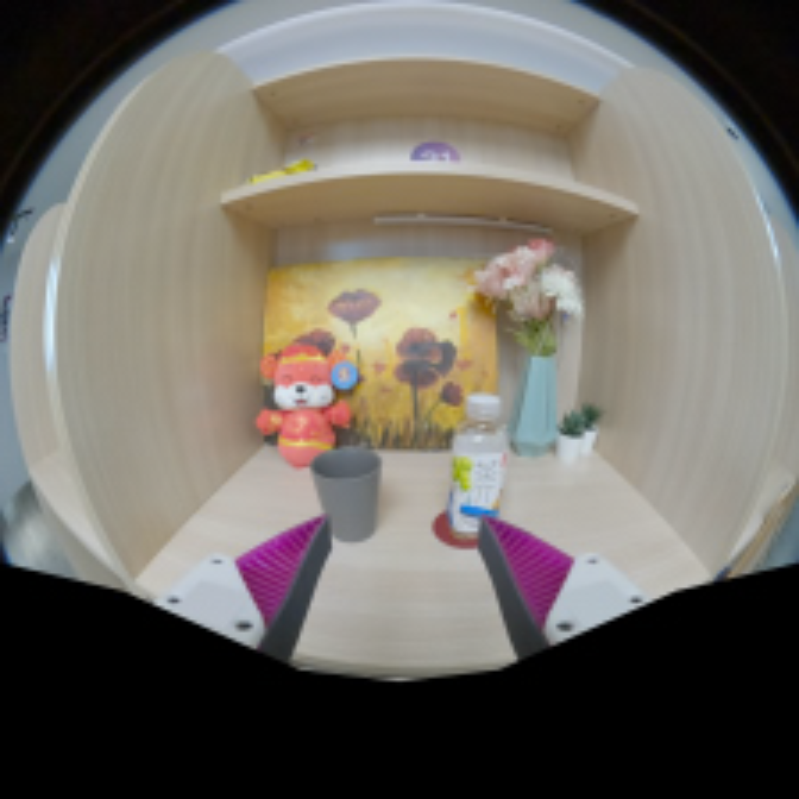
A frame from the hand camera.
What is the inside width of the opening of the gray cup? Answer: About 83 mm
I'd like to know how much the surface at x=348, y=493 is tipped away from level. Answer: About 80°
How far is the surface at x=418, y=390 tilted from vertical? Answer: About 12°
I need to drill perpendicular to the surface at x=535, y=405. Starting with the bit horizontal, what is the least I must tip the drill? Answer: About 3°
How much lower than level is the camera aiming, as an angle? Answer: About 15°
